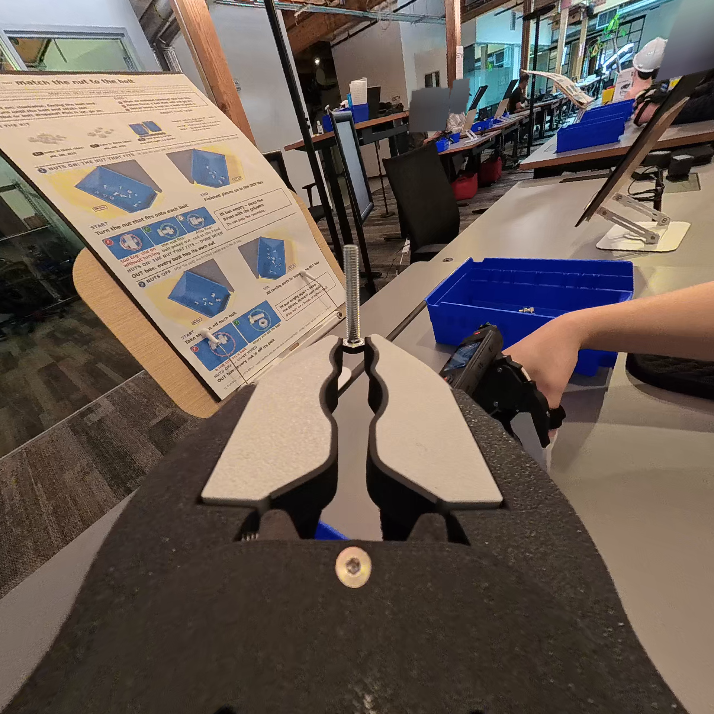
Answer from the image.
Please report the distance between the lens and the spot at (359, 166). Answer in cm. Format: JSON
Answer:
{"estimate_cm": 106.8}
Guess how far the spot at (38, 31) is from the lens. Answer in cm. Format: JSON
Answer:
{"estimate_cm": 243.0}
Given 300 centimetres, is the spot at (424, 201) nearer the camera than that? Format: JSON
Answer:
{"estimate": true}
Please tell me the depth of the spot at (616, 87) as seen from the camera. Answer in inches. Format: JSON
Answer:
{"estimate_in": 112.6}
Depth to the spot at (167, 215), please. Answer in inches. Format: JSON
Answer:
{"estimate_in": 14.4}
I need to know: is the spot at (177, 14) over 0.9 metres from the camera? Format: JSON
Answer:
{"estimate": true}
